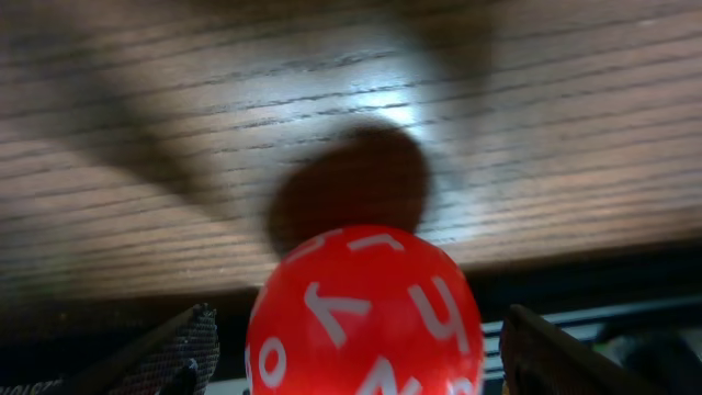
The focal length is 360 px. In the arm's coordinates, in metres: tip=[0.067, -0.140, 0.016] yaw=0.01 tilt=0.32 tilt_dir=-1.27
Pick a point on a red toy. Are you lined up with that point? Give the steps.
Red toy: at (364, 327)
Going straight down, the gripper lands at: (343, 238)
Error right in the picture: about 0.002 m
Error up in the picture: about 0.018 m (measured in the arm's xy plane; from this camera angle, the point appears below the landing spot)
Picture right, in the arm's axes = (cos(yaw), sin(yaw)) = (cos(0.01), sin(0.01)) = (1.000, 0.010)
Picture up, in the arm's axes = (-sin(yaw), cos(yaw)) = (-0.010, 1.000)
Move = error right * picture right + error up * picture up = 0.002 * (1.000, 0.010) + 0.018 * (-0.010, 1.000) = (0.002, 0.018) m
Target = tip + move = (0.067, -0.140) + (0.002, 0.018) = (0.069, -0.122) m
Distance to move = sqrt(0.002^2 + 0.018^2) = 0.018 m
Lined up (within 0.02 m)? 0.018 < 0.02, so yes
